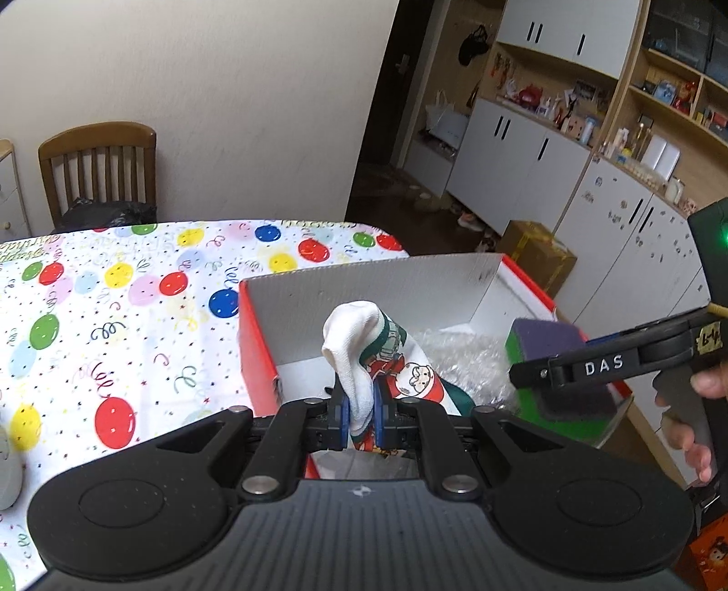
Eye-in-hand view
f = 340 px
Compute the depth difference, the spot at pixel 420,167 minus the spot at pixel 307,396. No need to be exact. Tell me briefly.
The spot at pixel 420,167 is 2.5 metres farther back.
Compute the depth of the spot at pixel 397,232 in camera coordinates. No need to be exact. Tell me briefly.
Approximately 2.2 metres.
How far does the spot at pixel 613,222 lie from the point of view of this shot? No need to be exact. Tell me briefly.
It's about 1.4 metres away.
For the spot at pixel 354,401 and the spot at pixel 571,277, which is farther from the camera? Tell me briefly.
That would be the spot at pixel 571,277.
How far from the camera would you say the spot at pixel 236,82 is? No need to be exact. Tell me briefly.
Somewhere near 0.9 metres.
